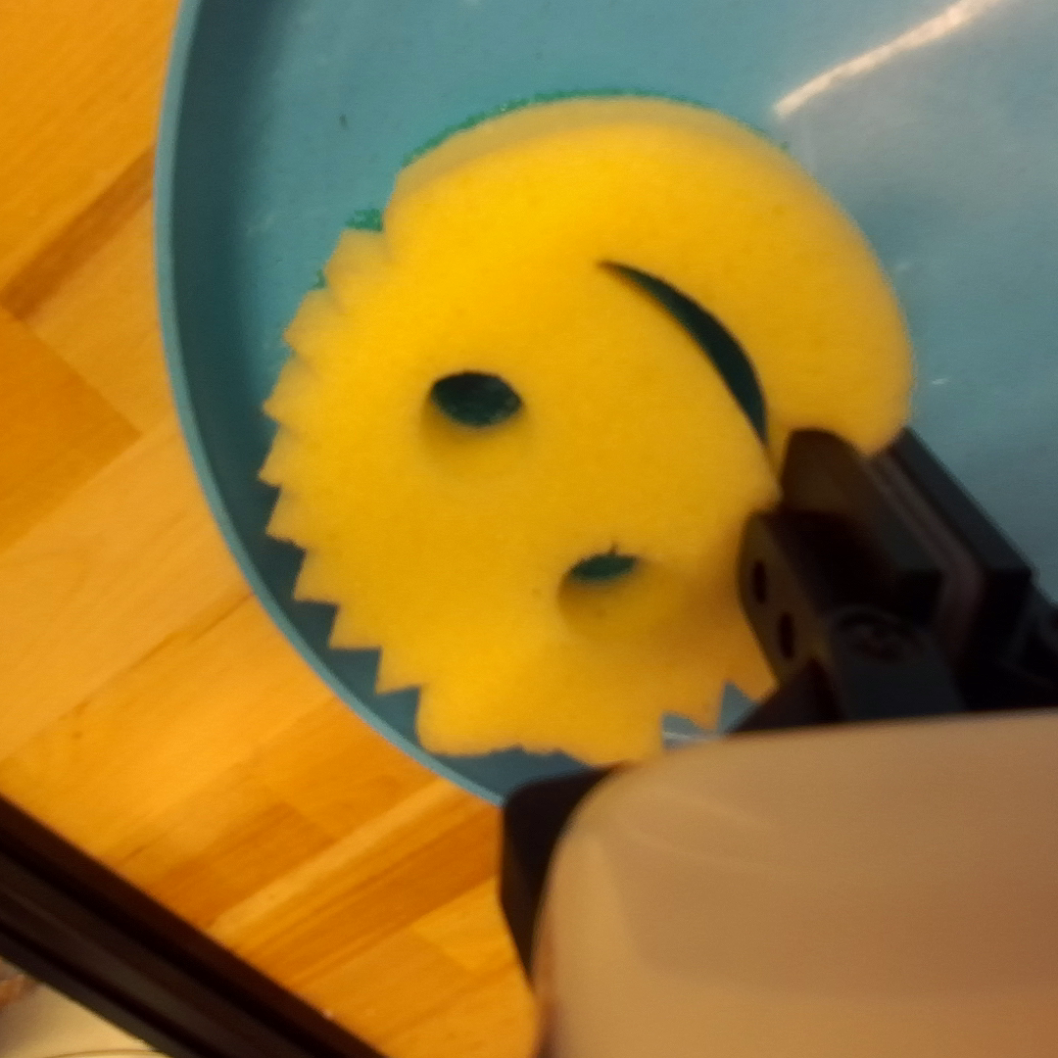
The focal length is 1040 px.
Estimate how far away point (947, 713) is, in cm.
9.9
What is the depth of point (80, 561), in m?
0.21
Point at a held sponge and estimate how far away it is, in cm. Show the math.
Position in the image: (556, 452)
Edge pixels: (417, 734), (724, 118)
Span in the image = sqrt((724 - 417)**2 + (734 - 118)**2) = 688 px
Physical span ~ 10.4 cm
Depth = focal length * physical span / span in the image = 1040 * 10.4 / 688 = 15.7 cm
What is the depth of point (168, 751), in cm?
23.6
